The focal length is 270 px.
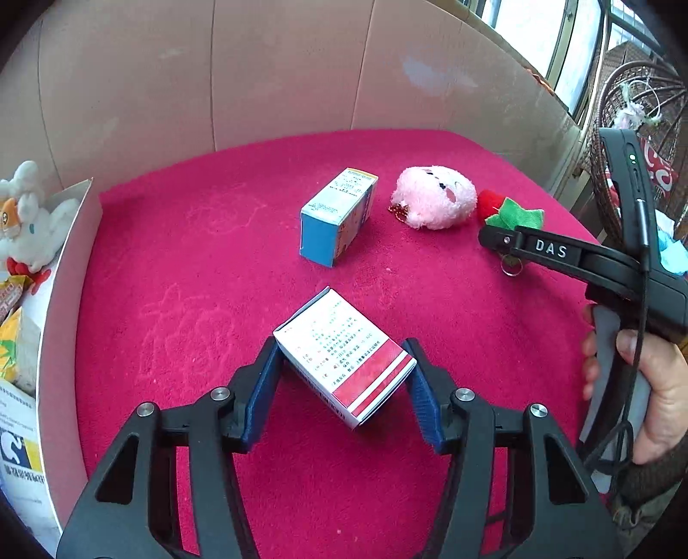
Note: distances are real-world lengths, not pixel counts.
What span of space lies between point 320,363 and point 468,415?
0.180 feet

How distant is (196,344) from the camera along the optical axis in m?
0.12

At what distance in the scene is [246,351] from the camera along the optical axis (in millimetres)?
128

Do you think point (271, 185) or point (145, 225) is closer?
point (145, 225)

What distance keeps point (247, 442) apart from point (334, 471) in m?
0.06

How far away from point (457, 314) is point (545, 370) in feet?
0.28

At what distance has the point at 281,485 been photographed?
90mm

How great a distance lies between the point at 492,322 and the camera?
6.37 inches

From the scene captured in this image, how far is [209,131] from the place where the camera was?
0.777ft

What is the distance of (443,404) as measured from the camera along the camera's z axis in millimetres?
73

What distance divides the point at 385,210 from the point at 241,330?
0.15 meters

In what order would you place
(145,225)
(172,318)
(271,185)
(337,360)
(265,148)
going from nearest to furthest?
1. (337,360)
2. (172,318)
3. (145,225)
4. (271,185)
5. (265,148)

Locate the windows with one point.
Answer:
(537,26)

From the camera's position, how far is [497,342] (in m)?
0.15

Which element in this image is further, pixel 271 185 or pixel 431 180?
pixel 271 185

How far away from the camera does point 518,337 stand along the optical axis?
15.6cm

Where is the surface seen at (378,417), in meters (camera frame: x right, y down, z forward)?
(0.018, 0.066, 0.116)

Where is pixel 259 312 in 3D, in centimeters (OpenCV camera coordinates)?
(-4.6, 1.7, 14.4)
